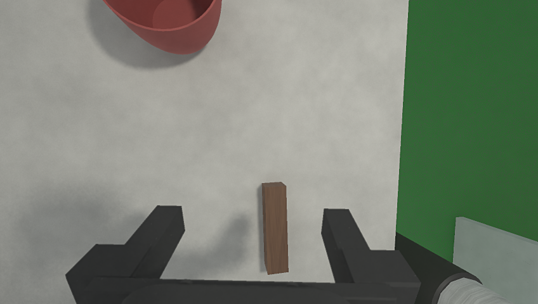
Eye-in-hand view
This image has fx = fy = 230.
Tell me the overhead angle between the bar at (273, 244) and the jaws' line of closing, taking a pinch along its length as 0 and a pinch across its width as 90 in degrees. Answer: 87°
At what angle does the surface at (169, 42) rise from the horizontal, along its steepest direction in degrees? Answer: 87°
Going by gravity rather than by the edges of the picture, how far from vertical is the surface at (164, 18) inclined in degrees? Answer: 90°
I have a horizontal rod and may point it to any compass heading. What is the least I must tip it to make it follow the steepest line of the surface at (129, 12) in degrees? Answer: 79°
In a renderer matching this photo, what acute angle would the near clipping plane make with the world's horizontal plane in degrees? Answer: 10°
